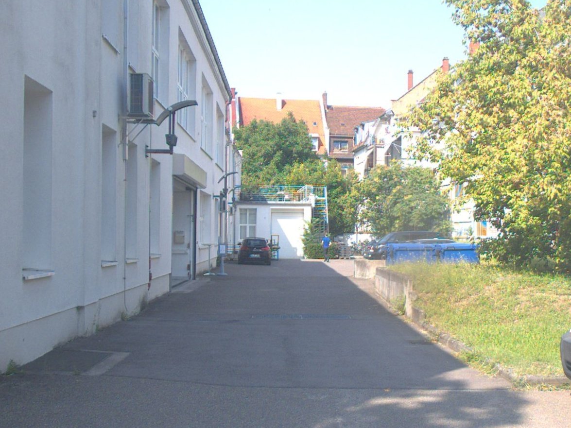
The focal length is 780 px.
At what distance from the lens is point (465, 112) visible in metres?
18.4

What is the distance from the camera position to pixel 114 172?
1441 centimetres

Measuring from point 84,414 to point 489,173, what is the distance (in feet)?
39.2

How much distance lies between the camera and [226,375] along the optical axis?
8826 millimetres

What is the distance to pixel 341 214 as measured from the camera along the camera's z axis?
69359 mm

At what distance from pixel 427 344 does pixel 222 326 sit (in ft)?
13.1

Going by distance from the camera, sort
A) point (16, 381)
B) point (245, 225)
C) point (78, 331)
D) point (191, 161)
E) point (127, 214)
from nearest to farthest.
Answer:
point (16, 381)
point (78, 331)
point (127, 214)
point (191, 161)
point (245, 225)

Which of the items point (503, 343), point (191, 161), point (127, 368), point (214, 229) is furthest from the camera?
point (214, 229)

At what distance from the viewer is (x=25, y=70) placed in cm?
928

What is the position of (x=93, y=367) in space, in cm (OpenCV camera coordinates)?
(-226, 173, 934)

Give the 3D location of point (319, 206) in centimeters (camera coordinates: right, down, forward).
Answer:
(298, -65, 6914)

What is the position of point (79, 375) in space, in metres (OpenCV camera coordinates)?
(-2.29, 1.72, 8.85)

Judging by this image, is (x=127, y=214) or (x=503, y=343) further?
(x=127, y=214)

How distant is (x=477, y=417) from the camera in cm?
700

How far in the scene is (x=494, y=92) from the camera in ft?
56.3

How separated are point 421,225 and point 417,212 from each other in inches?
42.8

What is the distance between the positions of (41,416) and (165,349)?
4.07 metres

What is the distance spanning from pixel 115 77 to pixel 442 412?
933 centimetres

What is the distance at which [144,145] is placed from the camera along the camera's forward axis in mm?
17030

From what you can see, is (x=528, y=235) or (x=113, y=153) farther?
(x=528, y=235)

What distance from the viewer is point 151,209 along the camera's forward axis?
20.3 meters

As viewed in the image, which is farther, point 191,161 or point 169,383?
point 191,161

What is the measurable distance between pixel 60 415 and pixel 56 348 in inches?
152
